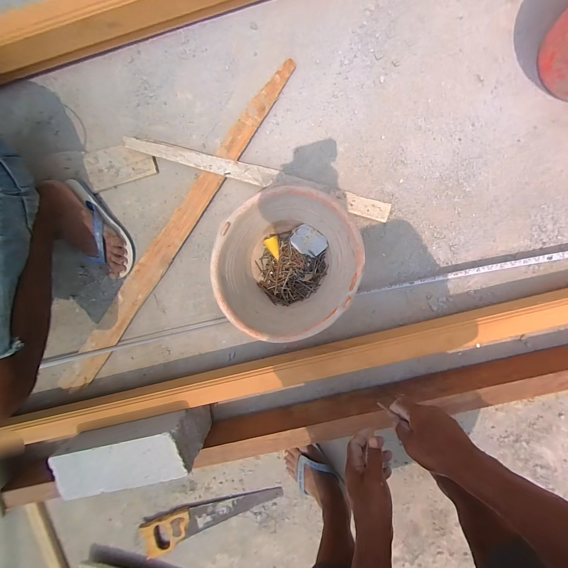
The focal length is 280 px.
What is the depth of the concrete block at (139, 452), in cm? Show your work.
Edges: (47, 464), (210, 428)
Actual span ≈ 37.6 cm
Span in pixels = sqrt((210 - 47)^2 + (464 - 428)^2) = 167 px
Depth = focal length * actual span / span in pixels = 280 * 37.6 / 167 = 63.0 cm
